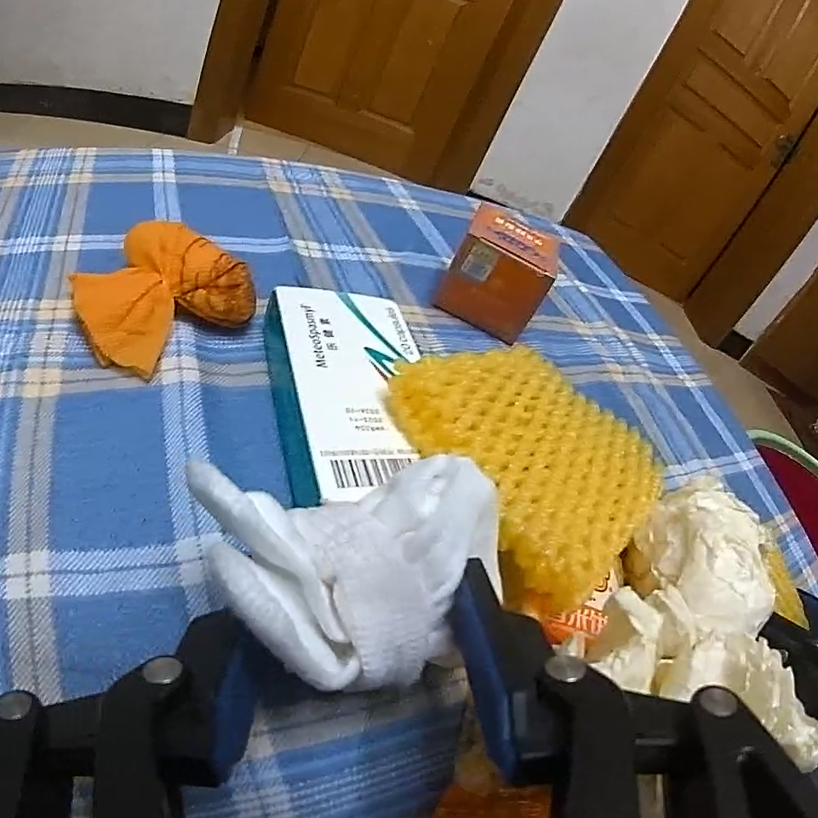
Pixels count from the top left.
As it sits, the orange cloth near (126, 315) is 2.3 cm tall.
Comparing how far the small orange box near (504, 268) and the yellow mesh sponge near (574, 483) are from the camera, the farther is the small orange box.
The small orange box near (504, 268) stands 4.4 cm high.
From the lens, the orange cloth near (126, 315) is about 15.8 cm away.
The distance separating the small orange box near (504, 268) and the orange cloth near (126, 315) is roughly 15.5 cm.
